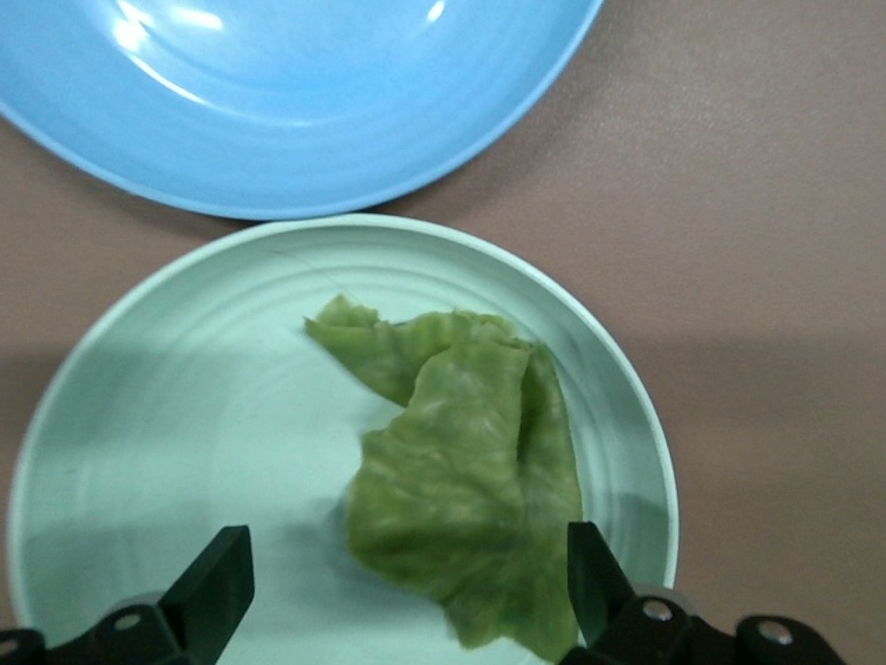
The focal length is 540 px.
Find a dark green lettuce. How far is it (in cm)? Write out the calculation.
Position in the image: (464, 485)
Edges: (348, 498), (574, 454)
Span in the image = √((574 − 348)² + (498 − 454)²) = 230 px
Actual span ≈ 8.0 cm
Depth = focal length × actual span / span in the image = 540 × 8.0 / 230 = 18.8 cm
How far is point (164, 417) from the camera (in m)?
0.180
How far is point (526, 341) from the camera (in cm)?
18.2
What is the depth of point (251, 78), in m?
0.174
